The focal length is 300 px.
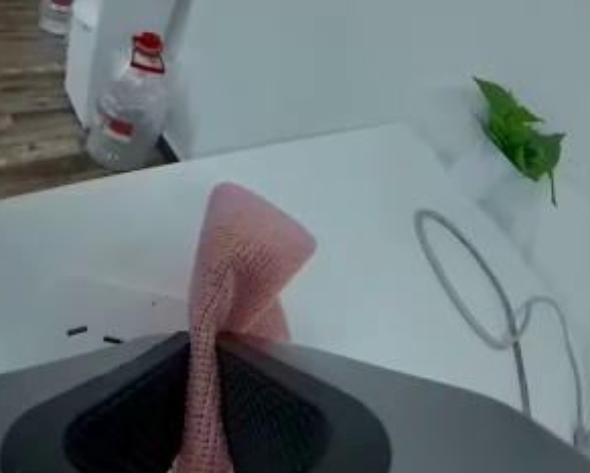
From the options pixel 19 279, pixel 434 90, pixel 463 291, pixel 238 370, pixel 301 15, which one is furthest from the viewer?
pixel 301 15

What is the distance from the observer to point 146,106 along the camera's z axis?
0.834 metres

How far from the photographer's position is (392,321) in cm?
25.6

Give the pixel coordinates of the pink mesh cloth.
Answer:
[236,258]

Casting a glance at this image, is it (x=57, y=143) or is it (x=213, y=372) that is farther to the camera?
(x=57, y=143)

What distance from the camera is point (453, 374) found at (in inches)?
10.54

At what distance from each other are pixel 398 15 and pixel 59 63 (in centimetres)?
153.6

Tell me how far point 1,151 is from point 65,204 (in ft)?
3.667

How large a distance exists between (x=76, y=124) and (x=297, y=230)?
50.80 inches

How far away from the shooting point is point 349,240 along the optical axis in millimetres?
278

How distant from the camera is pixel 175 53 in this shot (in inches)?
37.13

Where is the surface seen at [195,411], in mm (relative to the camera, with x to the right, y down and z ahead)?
(-30, 60, 96)

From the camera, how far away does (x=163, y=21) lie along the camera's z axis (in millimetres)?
830

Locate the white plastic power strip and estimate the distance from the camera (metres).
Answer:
(102, 335), 0.128 metres

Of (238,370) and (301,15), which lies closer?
(238,370)

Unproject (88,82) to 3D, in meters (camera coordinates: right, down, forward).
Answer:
(-0.720, -0.541, 0.831)

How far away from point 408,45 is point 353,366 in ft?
2.158

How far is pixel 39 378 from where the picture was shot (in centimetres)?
5.7

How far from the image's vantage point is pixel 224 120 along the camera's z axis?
922mm
